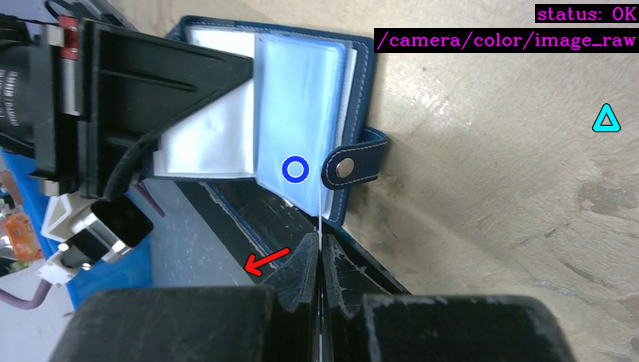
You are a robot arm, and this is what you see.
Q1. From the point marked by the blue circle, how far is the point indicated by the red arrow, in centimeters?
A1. About 15.0 cm.

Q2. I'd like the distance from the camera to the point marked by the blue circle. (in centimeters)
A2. About 19.2 cm.

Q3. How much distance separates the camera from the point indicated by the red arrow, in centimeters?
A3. About 30.3 cm.

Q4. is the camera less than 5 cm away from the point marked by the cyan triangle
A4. No.

